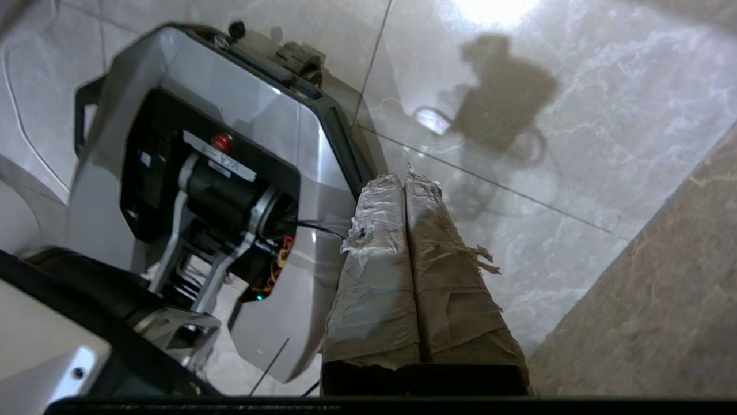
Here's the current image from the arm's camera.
the depth at the spot at [344, 146] in mm? Just the number.
Answer: 546
How far does the spot at [455, 31] lie from the point of view of this shot in mm? Just the number.
Answer: 613
Quick one: depth of the spot at [337, 38] in mm? Just the number.
Answer: 672
Guess how far the spot at [720, 169] is from the lens. (in mm) Just the number.
Answer: 558
How far do you reckon the spot at [281, 328] is from the spot at [210, 161] in mm? Just the number.
Answer: 329
between the spot at [281, 328] and the spot at [210, 161] which is further from camera
Answer: spot at [281, 328]
For this image, determine the depth of the spot at [450, 28]. (in mm) Just the number.
Answer: 614
Distance of the spot at [344, 146] relative to the spot at [720, 169] in mm? Just the number.
Answer: 577
